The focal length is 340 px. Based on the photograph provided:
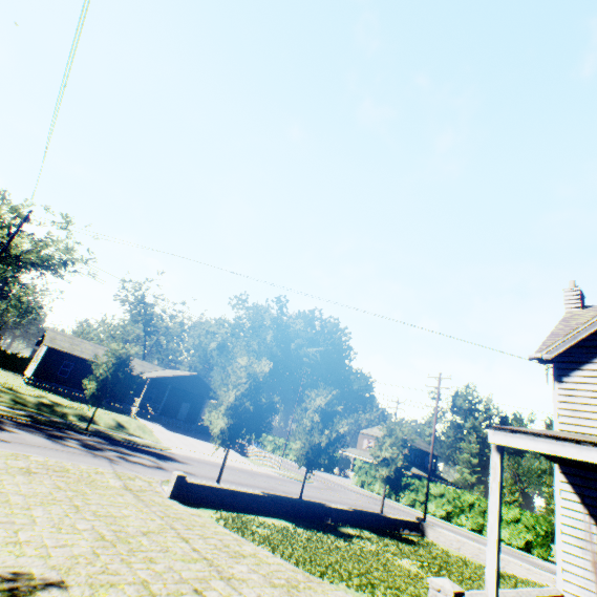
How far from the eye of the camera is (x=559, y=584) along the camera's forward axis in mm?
9465

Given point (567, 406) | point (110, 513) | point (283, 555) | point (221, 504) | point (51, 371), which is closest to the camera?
point (110, 513)

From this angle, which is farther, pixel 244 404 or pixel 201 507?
pixel 244 404

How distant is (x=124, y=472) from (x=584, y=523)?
665 inches

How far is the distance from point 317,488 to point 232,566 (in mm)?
27415

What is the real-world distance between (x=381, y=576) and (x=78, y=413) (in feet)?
88.8

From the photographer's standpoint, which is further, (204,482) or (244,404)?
(244,404)

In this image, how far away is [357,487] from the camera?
146 feet

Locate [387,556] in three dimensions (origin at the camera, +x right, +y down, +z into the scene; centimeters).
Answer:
(374, 1092, 1449)

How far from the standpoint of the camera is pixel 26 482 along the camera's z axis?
10069 millimetres

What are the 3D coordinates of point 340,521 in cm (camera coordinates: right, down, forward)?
(230, 1245, 1900)

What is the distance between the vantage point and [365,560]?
1214 cm

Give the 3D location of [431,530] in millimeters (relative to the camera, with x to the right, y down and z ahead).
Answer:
(8997, 15739, 23270)

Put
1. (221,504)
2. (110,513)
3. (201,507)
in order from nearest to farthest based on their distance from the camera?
1. (110,513)
2. (201,507)
3. (221,504)

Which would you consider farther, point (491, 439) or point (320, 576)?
point (320, 576)

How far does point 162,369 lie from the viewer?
47596 mm

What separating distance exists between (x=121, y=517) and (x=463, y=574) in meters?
12.6

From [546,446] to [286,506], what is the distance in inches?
530

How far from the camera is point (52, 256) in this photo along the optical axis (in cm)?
2715

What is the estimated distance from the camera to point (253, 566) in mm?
7409

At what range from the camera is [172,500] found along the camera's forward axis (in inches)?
507

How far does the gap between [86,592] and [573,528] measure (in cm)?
1210

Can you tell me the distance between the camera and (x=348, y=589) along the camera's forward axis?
316 inches
